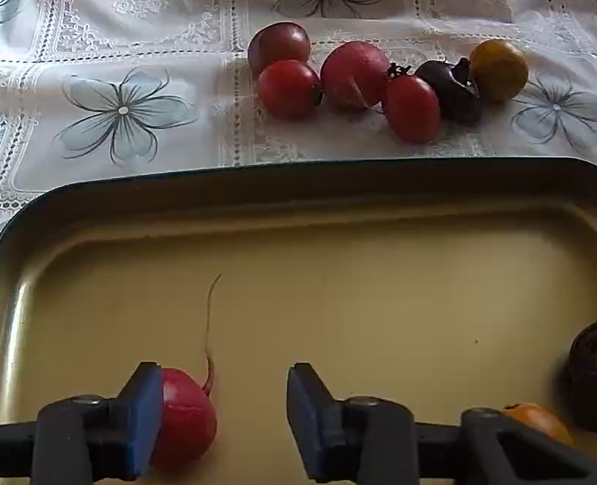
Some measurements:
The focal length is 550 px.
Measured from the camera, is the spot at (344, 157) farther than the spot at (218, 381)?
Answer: Yes.
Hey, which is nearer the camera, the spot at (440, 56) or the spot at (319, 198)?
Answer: Measured from the camera, the closer of the spot at (440, 56) and the spot at (319, 198) is the spot at (319, 198).
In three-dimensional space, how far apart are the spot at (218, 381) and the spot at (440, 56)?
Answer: A string stretched from the spot at (218, 381) to the spot at (440, 56) would measure 0.247 m.
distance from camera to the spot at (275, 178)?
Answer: From where the picture was taken, the spot at (275, 178) is about 0.240 m away.
